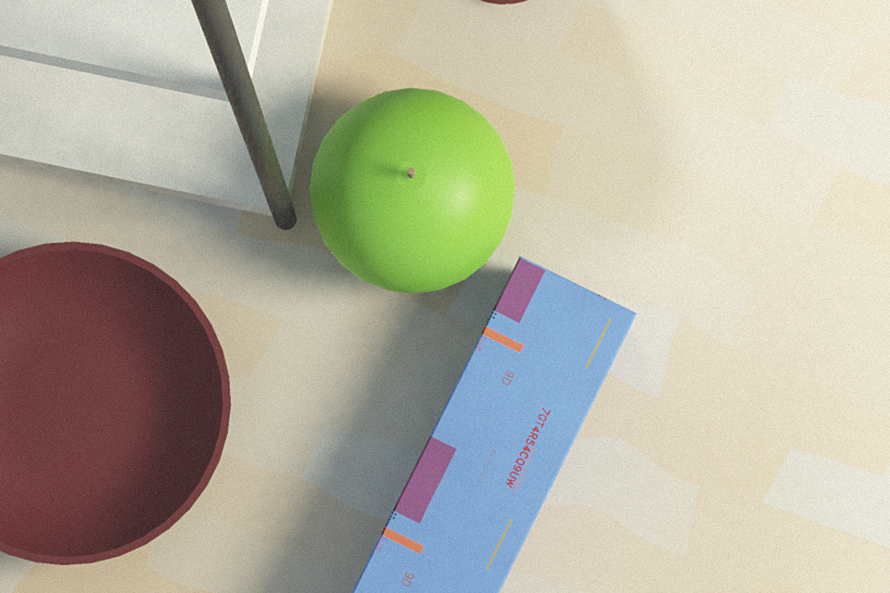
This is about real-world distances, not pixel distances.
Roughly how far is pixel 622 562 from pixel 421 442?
0.284 feet

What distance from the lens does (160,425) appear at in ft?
3.82

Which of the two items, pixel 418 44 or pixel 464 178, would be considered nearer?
pixel 464 178

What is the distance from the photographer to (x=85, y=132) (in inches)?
45.85

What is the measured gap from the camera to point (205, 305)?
117.4cm

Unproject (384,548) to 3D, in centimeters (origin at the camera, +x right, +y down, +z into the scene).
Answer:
(-2.2, 9.0, 112.3)

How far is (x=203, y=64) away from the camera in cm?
93.3

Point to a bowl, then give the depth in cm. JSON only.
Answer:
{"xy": [102, 402], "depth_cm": 116.5}

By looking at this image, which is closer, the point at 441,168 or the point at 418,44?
the point at 441,168

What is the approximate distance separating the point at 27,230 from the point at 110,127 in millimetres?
51

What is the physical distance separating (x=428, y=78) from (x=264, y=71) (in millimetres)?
63

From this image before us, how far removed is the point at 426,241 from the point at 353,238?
2.7cm

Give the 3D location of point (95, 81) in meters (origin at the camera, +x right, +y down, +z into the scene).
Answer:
(-0.130, -0.080, 1.167)

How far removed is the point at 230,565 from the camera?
116.2 centimetres

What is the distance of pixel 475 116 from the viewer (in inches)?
44.53

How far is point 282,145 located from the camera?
1.16 m

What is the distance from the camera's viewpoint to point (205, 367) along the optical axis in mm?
1153

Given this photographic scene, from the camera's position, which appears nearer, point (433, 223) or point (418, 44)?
point (433, 223)
